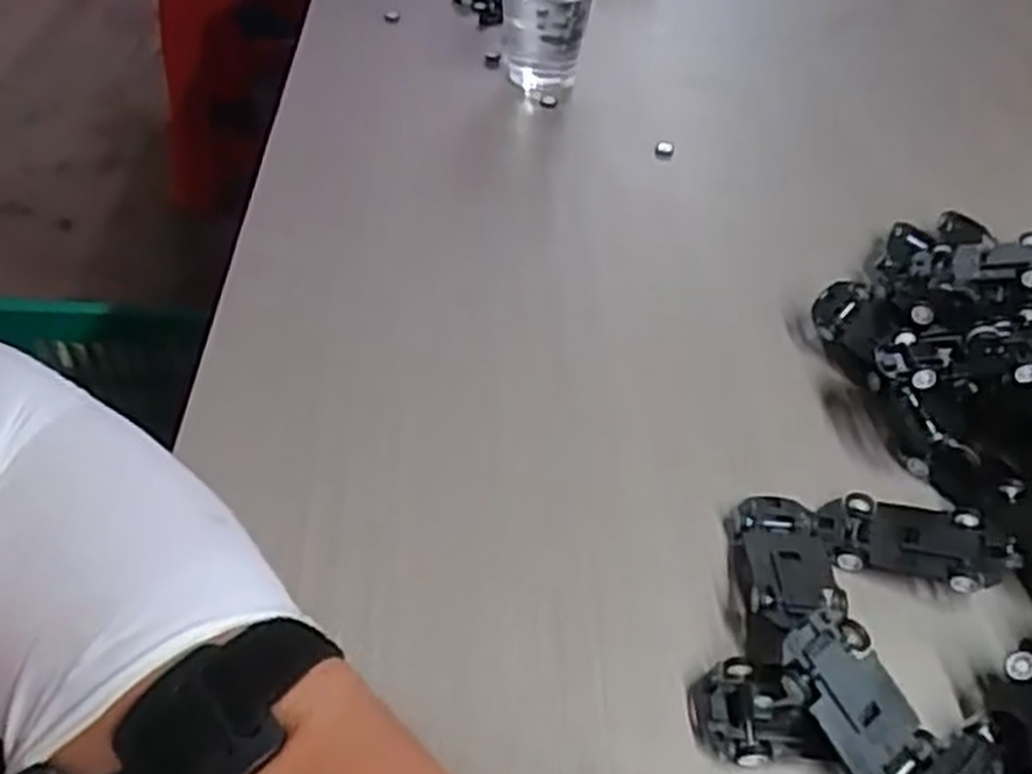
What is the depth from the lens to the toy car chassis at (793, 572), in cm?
33.1
